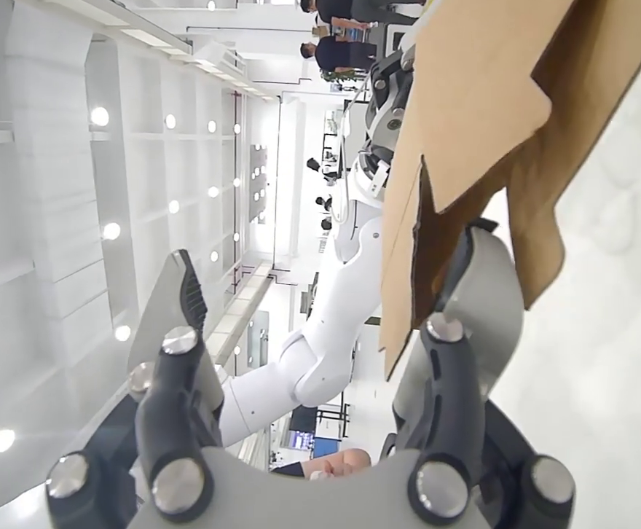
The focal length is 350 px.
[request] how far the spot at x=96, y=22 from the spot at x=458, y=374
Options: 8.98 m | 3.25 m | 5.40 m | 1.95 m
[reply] 5.40 m
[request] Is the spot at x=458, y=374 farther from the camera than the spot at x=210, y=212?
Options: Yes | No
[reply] No
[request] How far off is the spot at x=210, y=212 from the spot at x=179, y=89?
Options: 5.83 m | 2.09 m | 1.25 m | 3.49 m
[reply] 2.09 m
